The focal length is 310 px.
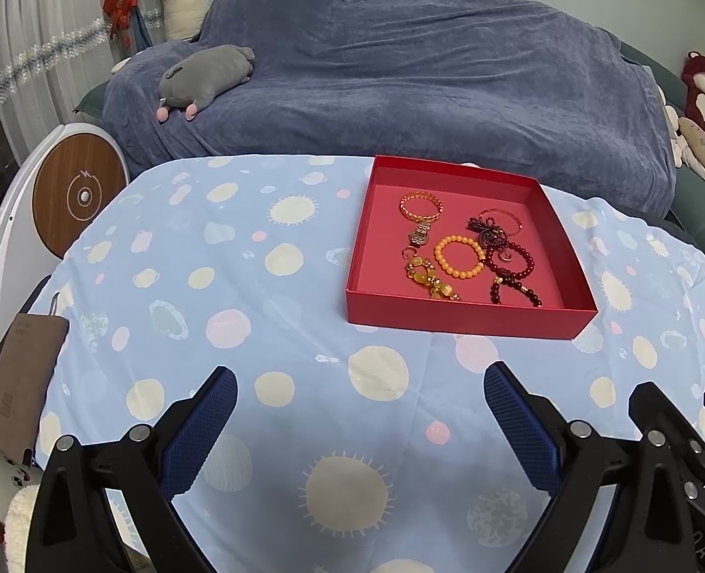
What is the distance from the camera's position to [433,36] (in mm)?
894

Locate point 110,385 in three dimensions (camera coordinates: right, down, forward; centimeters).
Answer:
(-24.8, 10.4, 23.6)

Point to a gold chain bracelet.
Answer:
(421, 206)

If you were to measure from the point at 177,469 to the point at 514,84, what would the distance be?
133.4 cm

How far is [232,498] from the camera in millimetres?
185

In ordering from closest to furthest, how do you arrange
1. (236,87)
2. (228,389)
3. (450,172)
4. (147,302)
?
(228,389) → (147,302) → (450,172) → (236,87)

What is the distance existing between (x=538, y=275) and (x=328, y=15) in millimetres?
1340

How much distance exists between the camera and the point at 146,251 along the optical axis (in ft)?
1.179

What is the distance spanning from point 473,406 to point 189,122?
1.123 metres

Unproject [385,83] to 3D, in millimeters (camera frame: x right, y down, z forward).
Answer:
(117, -726, 938)

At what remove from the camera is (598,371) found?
0.776 feet

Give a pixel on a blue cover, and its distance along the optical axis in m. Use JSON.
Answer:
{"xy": [408, 74], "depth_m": 0.962}

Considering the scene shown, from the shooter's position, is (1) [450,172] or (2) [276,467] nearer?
(2) [276,467]

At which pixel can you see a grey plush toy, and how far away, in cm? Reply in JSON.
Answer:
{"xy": [203, 77], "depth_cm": 83.2}

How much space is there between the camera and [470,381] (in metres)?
0.246

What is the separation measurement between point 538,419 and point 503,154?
3.045 feet

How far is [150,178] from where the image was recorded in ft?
1.633

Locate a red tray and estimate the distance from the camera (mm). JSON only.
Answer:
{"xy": [464, 319], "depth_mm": 257}

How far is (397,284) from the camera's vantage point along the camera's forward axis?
0.317 metres

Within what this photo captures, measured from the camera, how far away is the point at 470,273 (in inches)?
12.52

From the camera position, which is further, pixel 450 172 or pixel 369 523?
pixel 450 172

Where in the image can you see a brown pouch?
(24, 377)

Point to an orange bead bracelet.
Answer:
(459,256)
